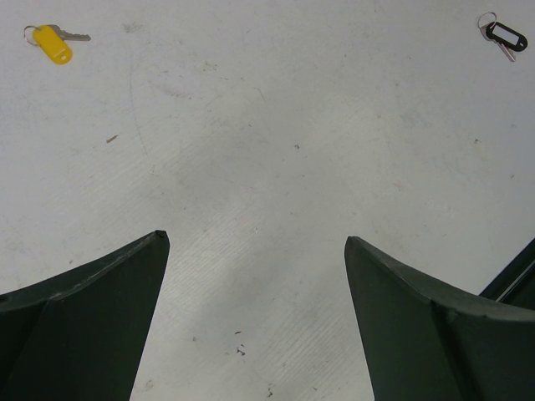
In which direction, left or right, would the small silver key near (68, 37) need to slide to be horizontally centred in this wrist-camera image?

right

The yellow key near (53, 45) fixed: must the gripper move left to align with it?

Yep

